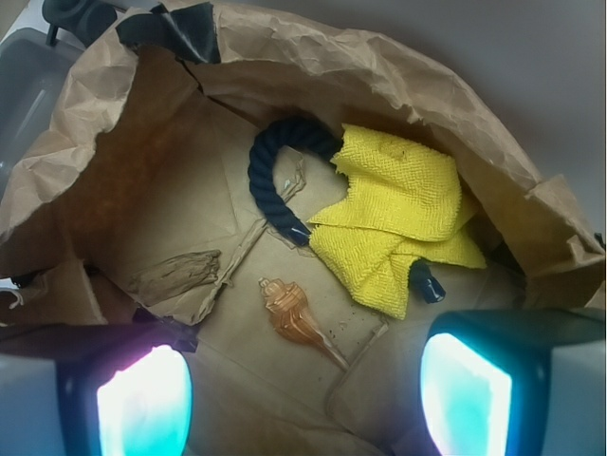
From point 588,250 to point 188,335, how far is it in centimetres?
21.2

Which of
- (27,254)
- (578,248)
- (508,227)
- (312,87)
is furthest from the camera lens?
(312,87)

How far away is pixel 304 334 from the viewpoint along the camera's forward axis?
186 mm

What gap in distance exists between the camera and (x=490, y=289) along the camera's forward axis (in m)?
0.195

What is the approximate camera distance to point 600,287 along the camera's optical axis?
9.4cm

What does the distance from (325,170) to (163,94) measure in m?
0.115

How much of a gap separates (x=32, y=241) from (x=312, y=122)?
0.166 meters

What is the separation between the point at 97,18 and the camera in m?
0.234

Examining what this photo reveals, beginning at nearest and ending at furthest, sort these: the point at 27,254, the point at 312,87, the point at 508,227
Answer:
the point at 27,254
the point at 508,227
the point at 312,87

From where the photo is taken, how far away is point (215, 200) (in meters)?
0.222

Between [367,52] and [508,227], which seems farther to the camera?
[508,227]

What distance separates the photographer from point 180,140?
8.93 inches

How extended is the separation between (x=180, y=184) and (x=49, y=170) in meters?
0.111

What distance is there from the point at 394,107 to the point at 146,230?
0.593ft

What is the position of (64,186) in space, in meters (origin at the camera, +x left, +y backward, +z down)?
(0.088, -0.117, -0.018)

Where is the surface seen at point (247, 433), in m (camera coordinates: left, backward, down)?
(0.028, -0.203, 0.134)

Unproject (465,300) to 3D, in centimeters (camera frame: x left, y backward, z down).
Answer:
(-11.4, -19.8, 4.4)

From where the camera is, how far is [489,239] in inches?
7.54

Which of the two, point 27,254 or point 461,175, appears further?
point 461,175

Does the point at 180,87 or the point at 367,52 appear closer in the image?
the point at 367,52

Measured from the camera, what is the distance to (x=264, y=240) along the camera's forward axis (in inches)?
8.60

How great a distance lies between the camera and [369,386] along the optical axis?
199mm

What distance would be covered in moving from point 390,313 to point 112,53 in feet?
0.616
